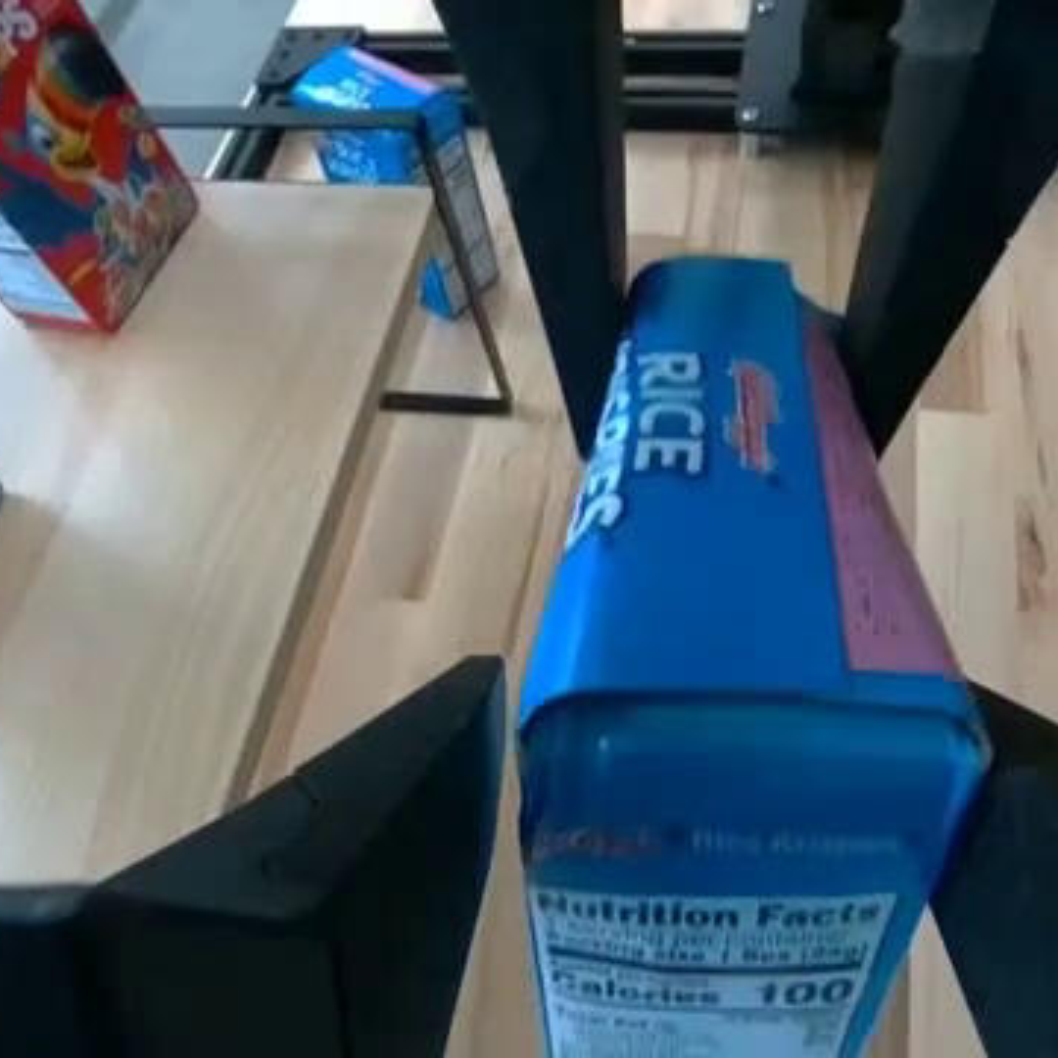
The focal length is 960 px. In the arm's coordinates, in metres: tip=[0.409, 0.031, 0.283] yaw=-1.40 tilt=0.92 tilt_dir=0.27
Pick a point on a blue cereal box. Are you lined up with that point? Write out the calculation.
Blue cereal box: pixel (753, 745)
Spot straight below the gripper: (708, 703)
Offset right in the image ≈ 0.005 m
Offset up in the image ≈ -0.015 m
Image right, in the arm's axes = (cos(yaw), sin(yaw)) = (cos(-1.40), sin(-1.40)) = (0.170, -0.985)
Image up, in the arm's axes = (-sin(yaw), cos(yaw)) = (0.985, 0.170)
Move = offset right · image right + offset up · image up = 0.005 · (0.170, -0.985) + (-0.015) · (0.985, 0.170) = (-0.014, -0.007) m
Target = tip + move = (0.409, 0.031) + (-0.014, -0.007) = (0.395, 0.024) m
Distance to move = √((-0.014)² + (-0.007)²) = 0.016 m
Lined up (within 0.02 m)? 0.016 < 0.02, so yes
